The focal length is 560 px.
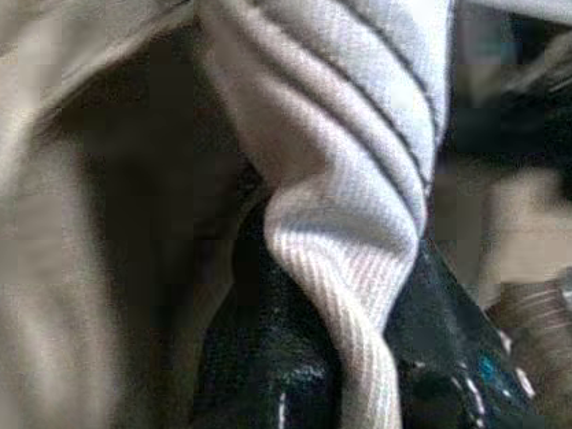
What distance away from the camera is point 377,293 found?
0.061 meters

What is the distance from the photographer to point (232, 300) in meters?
0.066

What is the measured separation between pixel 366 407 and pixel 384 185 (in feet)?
0.074

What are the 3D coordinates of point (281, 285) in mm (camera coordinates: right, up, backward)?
(0, -8, -61)

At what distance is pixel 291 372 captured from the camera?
56 millimetres

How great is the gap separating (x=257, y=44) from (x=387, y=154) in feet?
0.060

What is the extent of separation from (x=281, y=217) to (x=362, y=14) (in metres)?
0.023

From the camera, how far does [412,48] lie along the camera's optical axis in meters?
0.058

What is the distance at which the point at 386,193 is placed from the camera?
5.9 cm

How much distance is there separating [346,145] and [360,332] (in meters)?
0.019

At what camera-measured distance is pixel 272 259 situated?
0.064 meters

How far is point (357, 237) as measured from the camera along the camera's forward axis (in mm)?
61

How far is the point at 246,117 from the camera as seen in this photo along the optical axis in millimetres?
63

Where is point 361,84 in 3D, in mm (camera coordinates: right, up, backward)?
(8, 14, -57)

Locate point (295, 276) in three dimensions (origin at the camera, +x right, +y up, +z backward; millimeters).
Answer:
(1, -7, -60)

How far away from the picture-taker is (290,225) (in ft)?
0.199
